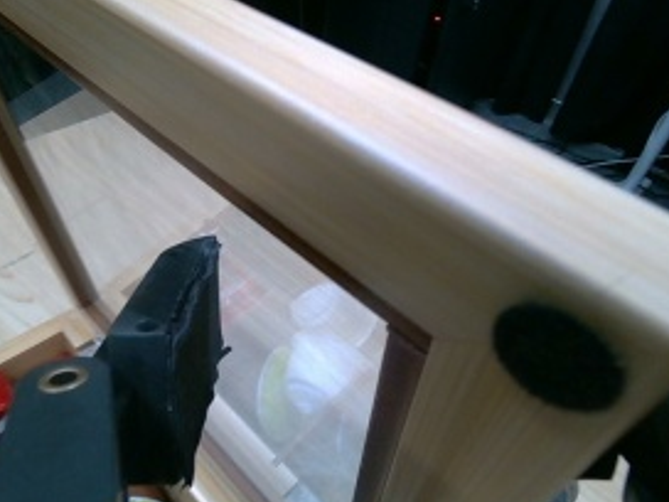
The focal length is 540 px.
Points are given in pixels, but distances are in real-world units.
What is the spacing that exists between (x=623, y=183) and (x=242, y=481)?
1857 mm

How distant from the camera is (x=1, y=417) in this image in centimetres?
26.0

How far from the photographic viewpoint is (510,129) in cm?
202.3

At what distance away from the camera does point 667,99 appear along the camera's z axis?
177.8cm

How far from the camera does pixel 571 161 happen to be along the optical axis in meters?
1.90

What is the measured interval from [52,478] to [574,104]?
213.1 cm

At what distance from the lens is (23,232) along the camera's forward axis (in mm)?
438

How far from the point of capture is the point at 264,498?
0.797 feet

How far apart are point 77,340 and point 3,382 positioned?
0.04 m

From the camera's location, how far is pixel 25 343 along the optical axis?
0.28 meters

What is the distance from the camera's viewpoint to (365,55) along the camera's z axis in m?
1.56

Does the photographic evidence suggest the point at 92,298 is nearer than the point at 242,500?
No

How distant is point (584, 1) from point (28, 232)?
1.91 meters

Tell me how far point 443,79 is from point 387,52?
0.25 m

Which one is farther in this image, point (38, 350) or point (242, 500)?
point (38, 350)

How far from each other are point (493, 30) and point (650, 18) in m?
0.46

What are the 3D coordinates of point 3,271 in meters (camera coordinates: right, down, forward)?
(-0.261, 0.017, 0.405)

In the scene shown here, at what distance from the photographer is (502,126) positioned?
2.03 m

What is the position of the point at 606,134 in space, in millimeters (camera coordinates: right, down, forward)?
(974, -421, 1967)

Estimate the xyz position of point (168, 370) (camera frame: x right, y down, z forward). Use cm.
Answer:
(-2.2, 1.6, 7.0)
